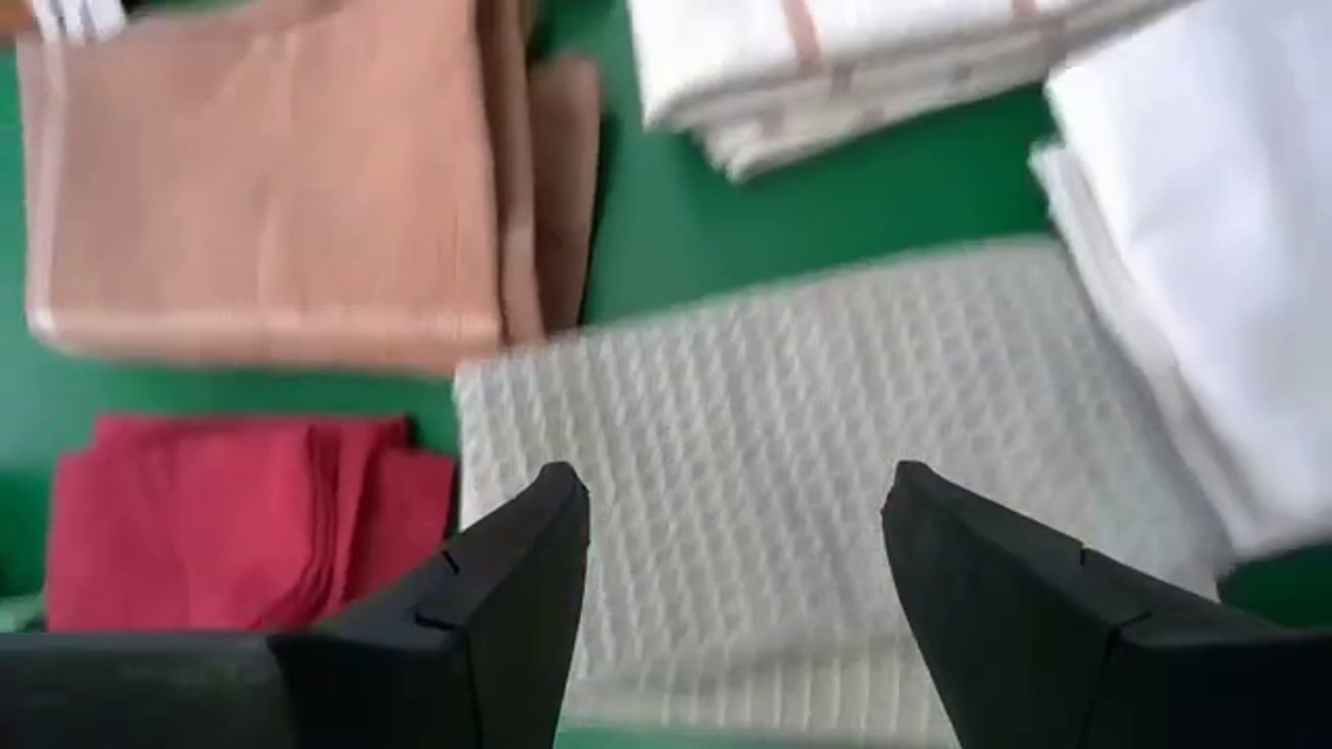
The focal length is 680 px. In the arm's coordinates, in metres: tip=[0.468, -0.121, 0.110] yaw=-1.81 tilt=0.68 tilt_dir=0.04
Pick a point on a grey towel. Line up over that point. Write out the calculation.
Grey towel: pixel (835, 479)
Spot straight below the gripper: (775, 534)
Error right in the picture ≈ 0.017 m
Error up in the picture ≈ 0.014 m
Picture right, in the arm's axes = (cos(yaw), sin(yaw)) = (cos(-1.81), sin(-1.81)) = (-0.237, -0.972)
Picture up, in the arm's axes = (-sin(yaw), cos(yaw)) = (0.972, -0.237)
Move = error right × picture right + error up × picture up = 0.017 × (-0.237, -0.972) + 0.014 × (0.972, -0.237) = (0.010, -0.020) m
Target = tip + move = (0.468, -0.121) + (0.010, -0.020) = (0.478, -0.141) m
Distance to move = √(0.010² + (-0.020)²) = 0.022 m
Lined up already (within 0.02 m)? 0.022 ≥ 0.02, so no
